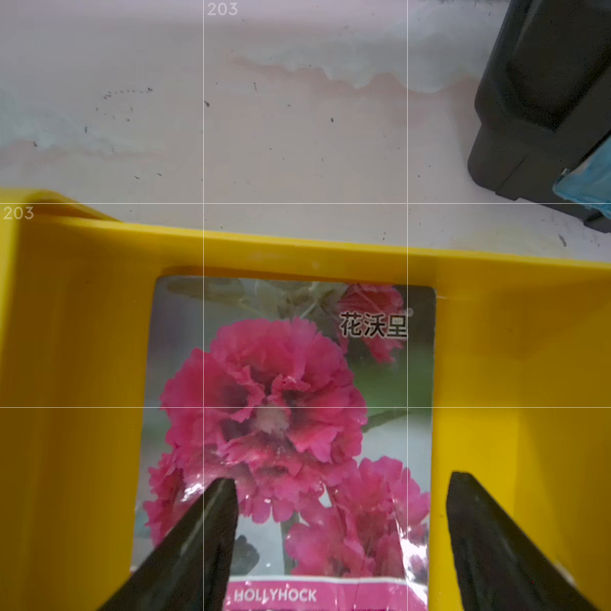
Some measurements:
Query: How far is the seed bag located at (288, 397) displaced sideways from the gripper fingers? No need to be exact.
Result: left: 2 centimetres
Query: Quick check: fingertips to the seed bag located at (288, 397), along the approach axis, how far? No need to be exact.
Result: 4 centimetres
